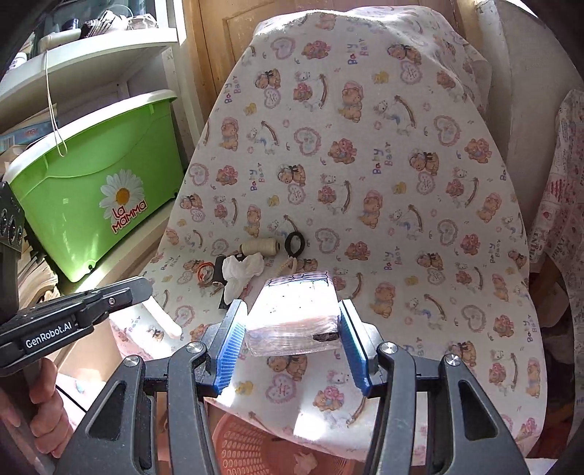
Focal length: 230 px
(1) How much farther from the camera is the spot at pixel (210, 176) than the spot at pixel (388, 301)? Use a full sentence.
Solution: The camera's distance to the spot at pixel (210, 176) is greater than its distance to the spot at pixel (388, 301) by 83 millimetres.
